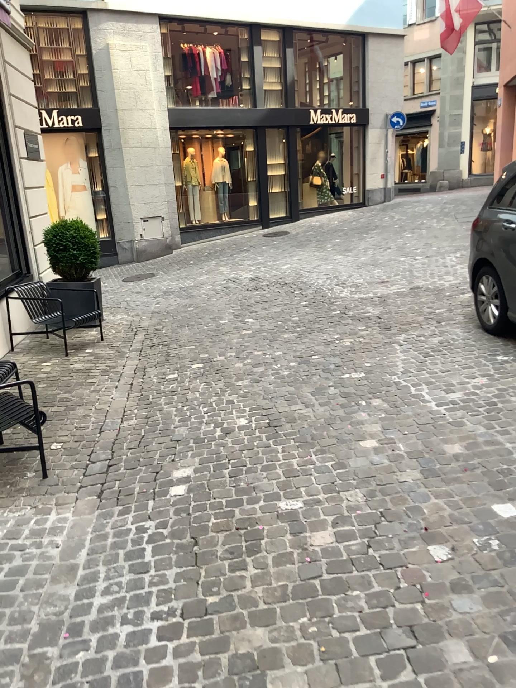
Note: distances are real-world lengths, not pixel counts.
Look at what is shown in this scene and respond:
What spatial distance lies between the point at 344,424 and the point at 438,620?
169cm

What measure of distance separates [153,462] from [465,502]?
69.4 inches

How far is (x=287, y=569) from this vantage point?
228cm

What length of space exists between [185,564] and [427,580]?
975 millimetres

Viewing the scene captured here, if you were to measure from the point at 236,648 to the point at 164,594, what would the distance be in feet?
1.42

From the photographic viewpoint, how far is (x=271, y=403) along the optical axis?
409 centimetres

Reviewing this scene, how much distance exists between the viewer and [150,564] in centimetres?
243

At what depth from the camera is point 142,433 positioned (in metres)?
3.86

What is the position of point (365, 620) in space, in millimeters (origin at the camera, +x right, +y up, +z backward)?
(376, -983, -1975)

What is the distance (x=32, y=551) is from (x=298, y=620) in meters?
1.32

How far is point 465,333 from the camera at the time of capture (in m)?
4.98

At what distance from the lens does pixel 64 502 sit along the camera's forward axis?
303 centimetres

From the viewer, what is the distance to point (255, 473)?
122 inches

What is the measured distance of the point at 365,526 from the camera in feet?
8.22

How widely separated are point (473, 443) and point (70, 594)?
84.2 inches

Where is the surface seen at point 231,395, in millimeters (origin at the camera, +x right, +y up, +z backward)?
(-197, -448, -4367)

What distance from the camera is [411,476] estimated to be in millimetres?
2865

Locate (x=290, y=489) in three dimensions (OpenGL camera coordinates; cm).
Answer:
(17, -77, -289)
